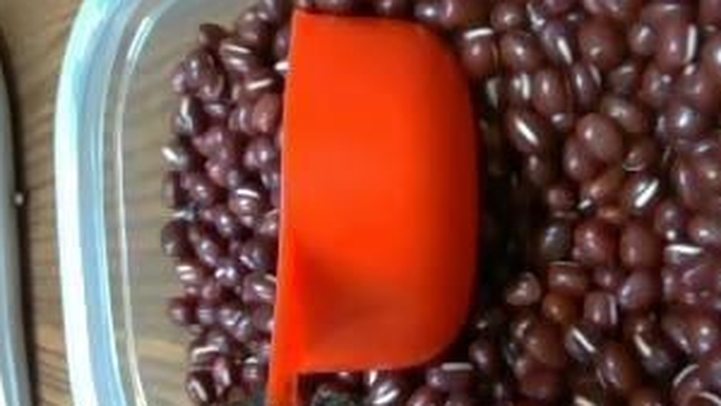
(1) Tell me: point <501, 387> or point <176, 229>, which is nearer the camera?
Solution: point <501, 387>
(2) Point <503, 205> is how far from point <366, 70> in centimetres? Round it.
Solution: 3 cm
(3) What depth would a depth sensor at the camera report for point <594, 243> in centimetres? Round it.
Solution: 12 cm
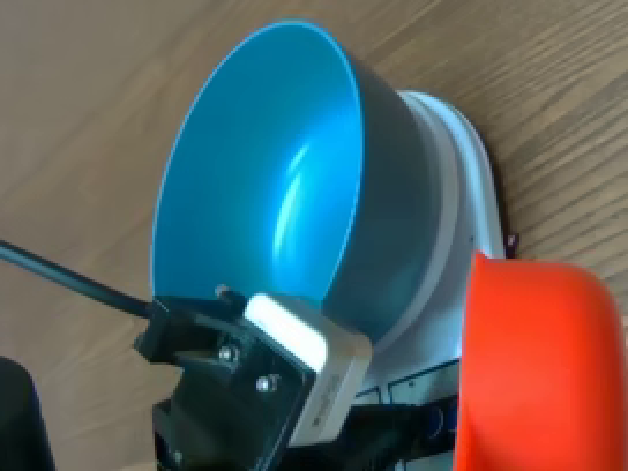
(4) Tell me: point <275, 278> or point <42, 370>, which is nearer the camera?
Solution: point <275, 278>
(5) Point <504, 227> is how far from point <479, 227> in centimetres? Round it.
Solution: 2 cm
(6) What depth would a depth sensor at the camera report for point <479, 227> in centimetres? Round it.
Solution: 34 cm
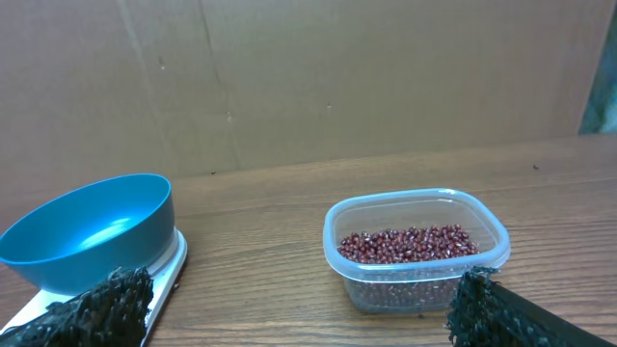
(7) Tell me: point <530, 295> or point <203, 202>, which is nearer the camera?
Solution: point <530, 295>
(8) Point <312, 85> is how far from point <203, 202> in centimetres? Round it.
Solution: 29 cm
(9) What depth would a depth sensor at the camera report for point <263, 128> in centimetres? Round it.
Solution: 61 cm
